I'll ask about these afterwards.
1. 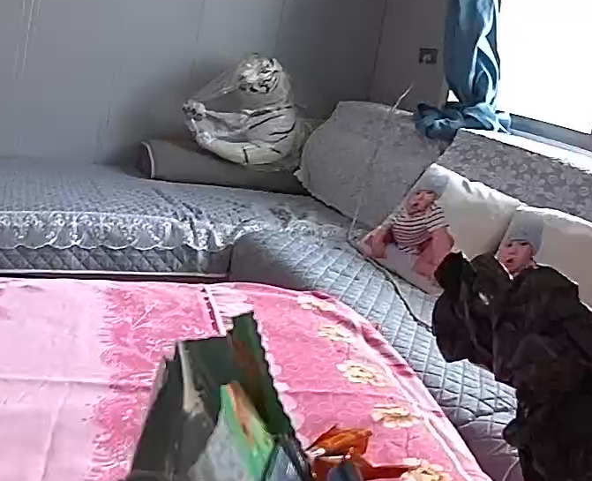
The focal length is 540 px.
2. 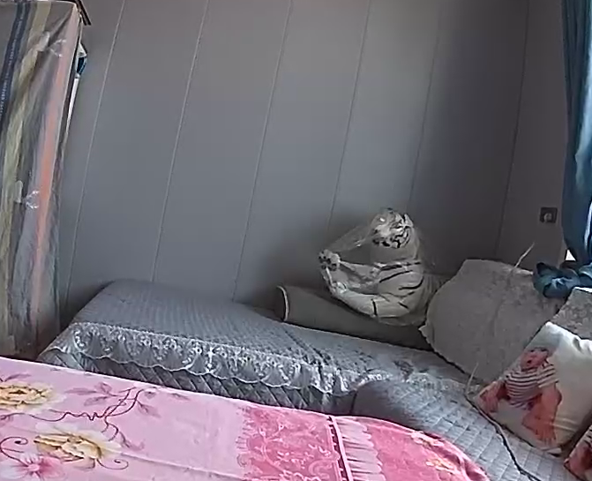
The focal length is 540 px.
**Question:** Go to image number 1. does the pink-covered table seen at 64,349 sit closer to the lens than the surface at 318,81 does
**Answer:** Yes.

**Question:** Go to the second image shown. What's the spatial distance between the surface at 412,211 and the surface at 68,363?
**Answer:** 1.89 m.

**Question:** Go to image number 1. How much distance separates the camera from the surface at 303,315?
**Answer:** 0.68 m.

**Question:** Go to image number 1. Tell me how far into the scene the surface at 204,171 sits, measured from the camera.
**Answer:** 2.25 m.

